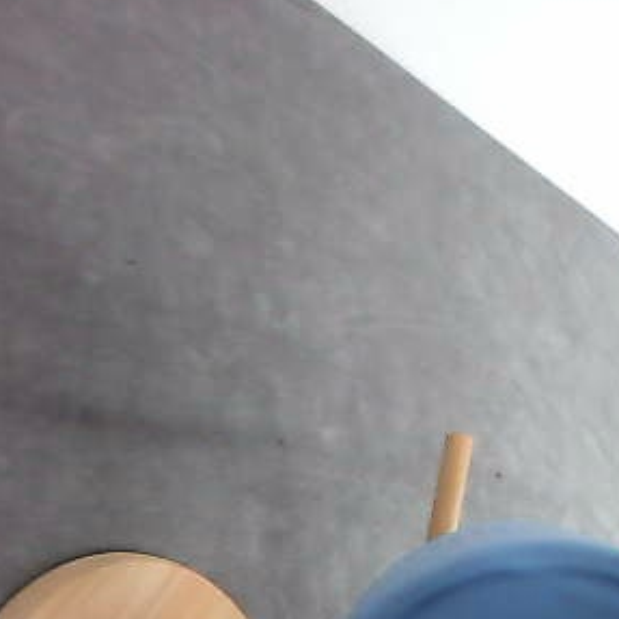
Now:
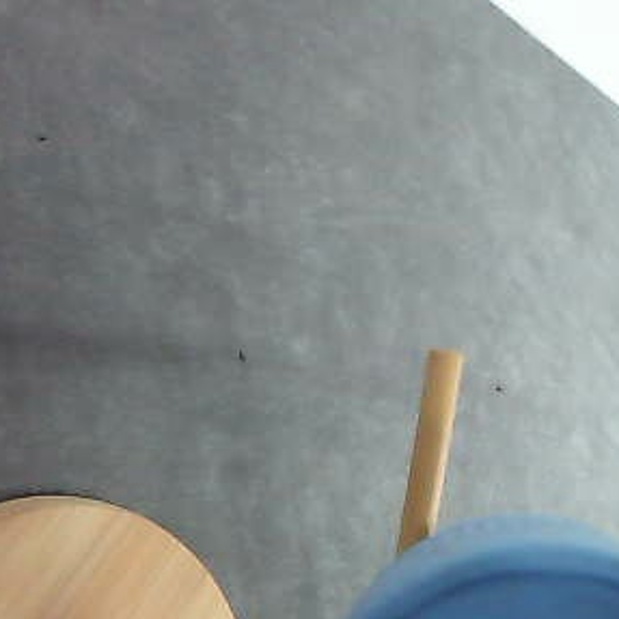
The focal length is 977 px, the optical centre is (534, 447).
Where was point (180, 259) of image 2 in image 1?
[234, 360]
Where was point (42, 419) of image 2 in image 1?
[121, 490]
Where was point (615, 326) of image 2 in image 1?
[604, 422]
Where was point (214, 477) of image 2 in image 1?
[254, 544]
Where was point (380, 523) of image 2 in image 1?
hidden
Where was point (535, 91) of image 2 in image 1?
[536, 214]
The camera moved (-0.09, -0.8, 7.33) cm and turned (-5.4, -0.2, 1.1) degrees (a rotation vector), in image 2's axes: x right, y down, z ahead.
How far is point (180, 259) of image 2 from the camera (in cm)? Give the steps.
In image 1: (234, 360)
Lens distortion: small
Corrected for the turn = (234, 360) rotated by (5.4, 0.2, -1.1) degrees = (231, 272)
Shift in x = 231 - 180 = 51 px
Pixels from centre = 231 - 534 = -303 px
Depth = (focal length * move right - pixels from centre * move ahead) / shift = (977 * (-0.09) - (-303) * 7.33) / 51 = (-87.93 - (-2220.99)) / 51 = 2133.06 / 51 = 41.8 cm
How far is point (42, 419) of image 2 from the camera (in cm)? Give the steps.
In image 1: (121, 490)
Lens distortion: small
Corrected for the turn = (121, 490) rotated by (5.4, 0.2, -1.1) degrees = (125, 406)
Shift in x = 125 - 42 = 83 px
Pixels from centre = 125 - 534 = -409 px
Depth = (focal length * move right - pixels from centre * move ahead) / shift = (977 * (-0.09) - (-409) * 7.33) / 83 = (-87.93 - (-2997.97)) / 83 = 2910.04 / 83 = 35.1 cm
